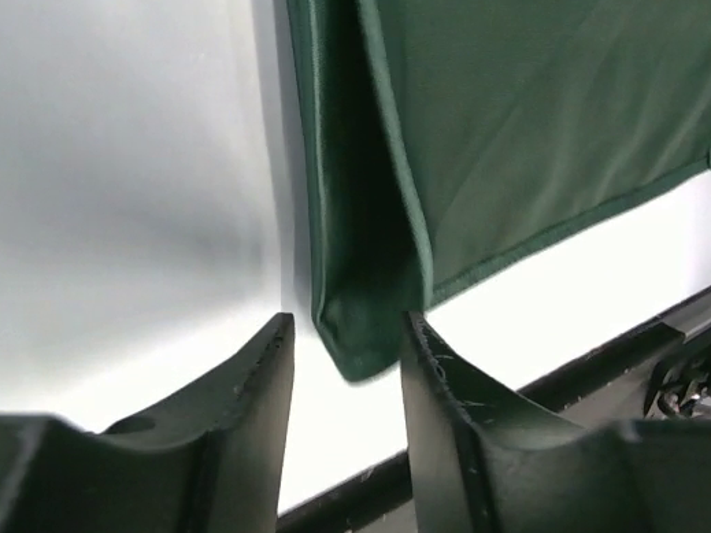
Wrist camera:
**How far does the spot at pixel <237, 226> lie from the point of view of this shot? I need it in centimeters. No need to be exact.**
14

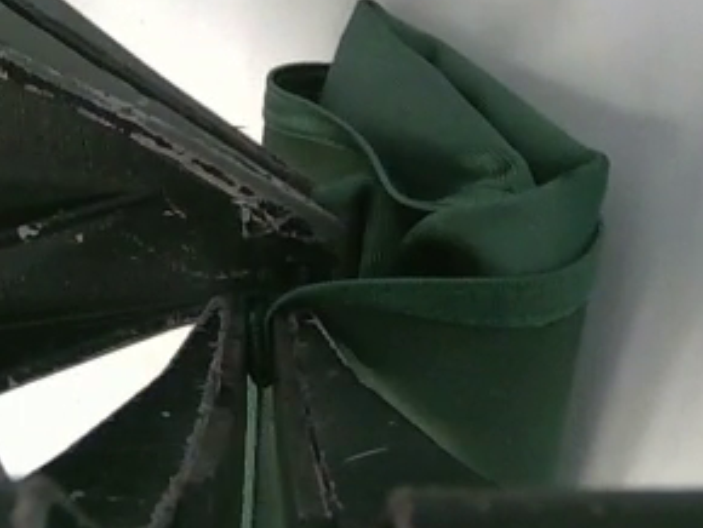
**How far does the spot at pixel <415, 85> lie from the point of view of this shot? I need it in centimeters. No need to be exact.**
17

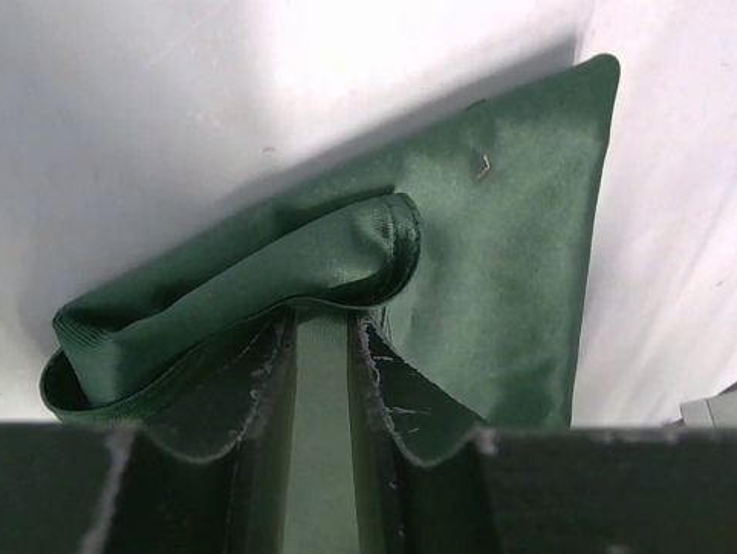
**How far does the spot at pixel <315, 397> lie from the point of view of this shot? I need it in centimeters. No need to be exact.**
16

